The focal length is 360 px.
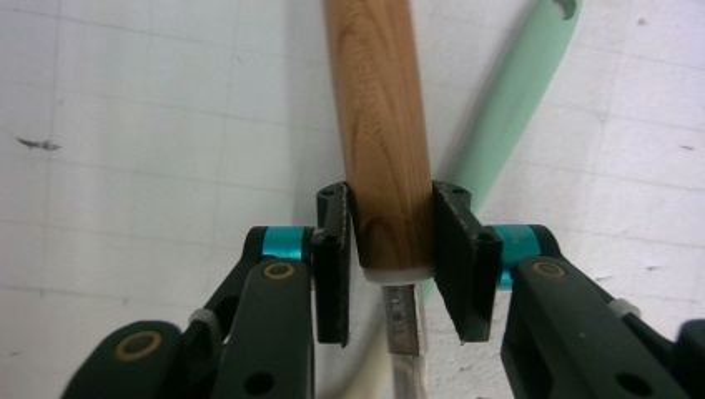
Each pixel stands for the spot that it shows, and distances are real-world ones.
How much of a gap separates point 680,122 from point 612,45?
3.6cm

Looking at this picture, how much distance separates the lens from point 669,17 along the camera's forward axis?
0.114 m

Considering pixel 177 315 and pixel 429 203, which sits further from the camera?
pixel 177 315

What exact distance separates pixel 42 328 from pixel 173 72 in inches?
3.39

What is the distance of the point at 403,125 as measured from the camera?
0.084 meters

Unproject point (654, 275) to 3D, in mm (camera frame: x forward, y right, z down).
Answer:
(125, 105, 27)

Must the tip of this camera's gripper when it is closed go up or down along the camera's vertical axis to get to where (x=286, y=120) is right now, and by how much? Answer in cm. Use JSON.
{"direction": "up", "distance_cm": 3.0}

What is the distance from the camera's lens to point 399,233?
85 millimetres

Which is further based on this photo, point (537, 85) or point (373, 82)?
point (537, 85)

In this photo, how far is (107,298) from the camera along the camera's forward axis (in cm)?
10.8

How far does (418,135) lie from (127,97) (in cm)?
8.2

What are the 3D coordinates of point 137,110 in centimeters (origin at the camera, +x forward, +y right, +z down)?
(10.3, -6.2, -2.5)

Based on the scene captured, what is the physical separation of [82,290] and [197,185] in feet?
0.154

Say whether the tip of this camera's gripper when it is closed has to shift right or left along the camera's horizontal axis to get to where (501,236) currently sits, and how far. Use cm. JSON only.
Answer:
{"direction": "right", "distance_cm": 2.2}

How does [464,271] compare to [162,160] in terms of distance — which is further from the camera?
[162,160]

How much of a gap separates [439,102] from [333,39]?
3.8 centimetres

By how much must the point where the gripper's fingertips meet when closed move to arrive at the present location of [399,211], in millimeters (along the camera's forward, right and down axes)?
(-28, 2, -3)

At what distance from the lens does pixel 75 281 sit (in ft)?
0.351

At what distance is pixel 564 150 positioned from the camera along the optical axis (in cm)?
11.6

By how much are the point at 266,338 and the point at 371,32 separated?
0.223ft

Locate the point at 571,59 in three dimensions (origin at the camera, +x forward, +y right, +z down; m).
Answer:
(0.113, 0.069, -0.044)

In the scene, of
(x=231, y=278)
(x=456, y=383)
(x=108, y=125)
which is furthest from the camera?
(x=456, y=383)

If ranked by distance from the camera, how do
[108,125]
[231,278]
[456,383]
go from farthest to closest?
[456,383], [108,125], [231,278]

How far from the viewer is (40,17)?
0.097m

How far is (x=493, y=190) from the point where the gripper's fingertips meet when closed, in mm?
37

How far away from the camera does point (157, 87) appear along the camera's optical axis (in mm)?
102

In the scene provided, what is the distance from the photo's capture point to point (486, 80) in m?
0.111
